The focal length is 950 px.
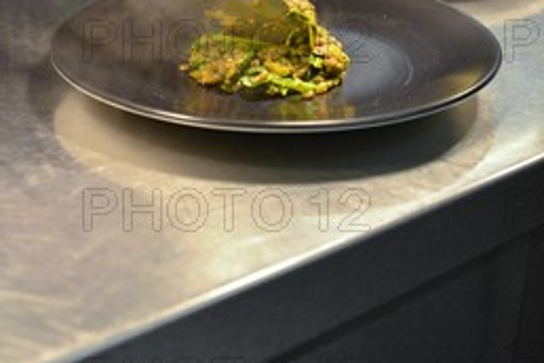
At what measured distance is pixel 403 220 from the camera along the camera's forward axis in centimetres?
73

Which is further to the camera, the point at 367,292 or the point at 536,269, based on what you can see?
the point at 536,269

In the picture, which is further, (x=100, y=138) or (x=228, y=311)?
(x=100, y=138)

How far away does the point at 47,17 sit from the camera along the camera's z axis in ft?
3.82

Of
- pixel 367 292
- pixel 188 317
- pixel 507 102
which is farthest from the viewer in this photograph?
pixel 507 102

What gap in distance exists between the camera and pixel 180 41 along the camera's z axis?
1.01 meters

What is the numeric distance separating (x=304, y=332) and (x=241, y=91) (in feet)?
0.85

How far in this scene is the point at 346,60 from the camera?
3.03 ft

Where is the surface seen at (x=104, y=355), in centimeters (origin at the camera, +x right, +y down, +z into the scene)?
(-10, 11, 59)

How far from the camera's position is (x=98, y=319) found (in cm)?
61

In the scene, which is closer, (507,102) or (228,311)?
(228,311)

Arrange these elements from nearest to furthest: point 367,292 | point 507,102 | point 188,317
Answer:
point 188,317, point 367,292, point 507,102

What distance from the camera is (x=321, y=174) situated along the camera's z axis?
2.62ft

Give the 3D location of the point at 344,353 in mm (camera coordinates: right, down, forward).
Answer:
(63, 147, 832)

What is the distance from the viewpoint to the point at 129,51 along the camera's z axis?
37.3 inches

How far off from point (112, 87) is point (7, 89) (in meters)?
0.17

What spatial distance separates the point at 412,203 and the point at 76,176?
272 mm

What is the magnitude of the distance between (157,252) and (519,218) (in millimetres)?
340

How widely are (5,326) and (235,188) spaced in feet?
0.77

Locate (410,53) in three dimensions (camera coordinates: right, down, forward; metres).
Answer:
(0.14, -0.13, 0.96)

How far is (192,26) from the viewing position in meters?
1.05

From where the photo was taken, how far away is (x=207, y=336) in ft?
2.12

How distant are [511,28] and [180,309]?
695mm
